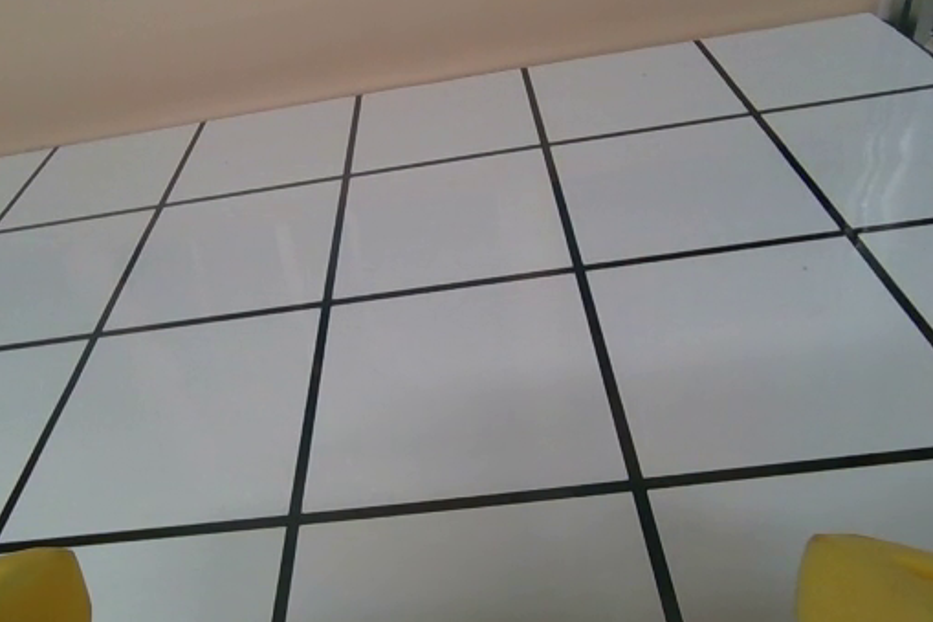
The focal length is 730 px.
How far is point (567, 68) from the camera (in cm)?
42.1
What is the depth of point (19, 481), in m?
0.25
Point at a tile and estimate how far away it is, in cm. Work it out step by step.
Pixel: (459, 393)
Opposite edges: (318, 407), (601, 377)
Size in the image = √((601 − 318)² + (407 − 377)²) = 285 px
Actual size ≈ 9.5 cm
Depth = focal length × actual size ÷ size in the image = 730 × 9.5 ÷ 285 = 24.3 cm
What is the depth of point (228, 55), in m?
0.47
